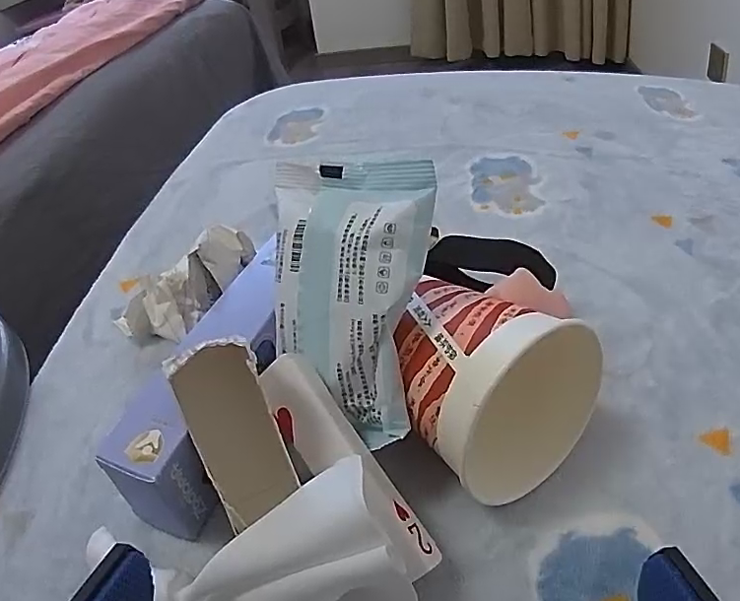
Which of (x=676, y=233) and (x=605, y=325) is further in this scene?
(x=676, y=233)

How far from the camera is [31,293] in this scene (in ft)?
1.882

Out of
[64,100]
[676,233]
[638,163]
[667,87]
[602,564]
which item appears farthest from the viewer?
[64,100]

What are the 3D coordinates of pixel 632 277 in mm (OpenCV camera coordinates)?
(143, -16, 310)

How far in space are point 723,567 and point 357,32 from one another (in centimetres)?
209.3

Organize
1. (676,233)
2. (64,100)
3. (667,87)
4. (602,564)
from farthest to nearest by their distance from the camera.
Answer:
(64,100) → (667,87) → (676,233) → (602,564)

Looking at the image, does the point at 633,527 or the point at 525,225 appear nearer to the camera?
the point at 633,527

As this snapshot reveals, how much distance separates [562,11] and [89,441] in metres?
1.892

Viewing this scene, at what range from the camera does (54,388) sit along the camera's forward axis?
301mm

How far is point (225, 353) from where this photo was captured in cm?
17.7

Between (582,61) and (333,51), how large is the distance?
86.1cm

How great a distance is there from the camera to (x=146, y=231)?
0.414 m

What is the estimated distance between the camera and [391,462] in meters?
0.238

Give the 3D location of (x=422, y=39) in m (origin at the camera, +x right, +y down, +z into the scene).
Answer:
(0.162, -0.865, 1.865)

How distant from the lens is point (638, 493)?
0.209 meters

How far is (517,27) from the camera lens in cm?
176.6

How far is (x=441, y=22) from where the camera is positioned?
1805 mm

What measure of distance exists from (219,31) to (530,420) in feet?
3.436

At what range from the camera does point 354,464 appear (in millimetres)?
179

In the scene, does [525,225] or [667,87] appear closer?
[525,225]

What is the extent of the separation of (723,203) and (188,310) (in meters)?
0.345

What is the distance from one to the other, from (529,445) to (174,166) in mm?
795

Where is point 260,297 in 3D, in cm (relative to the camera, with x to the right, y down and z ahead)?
(-4.8, -0.2, 26.4)
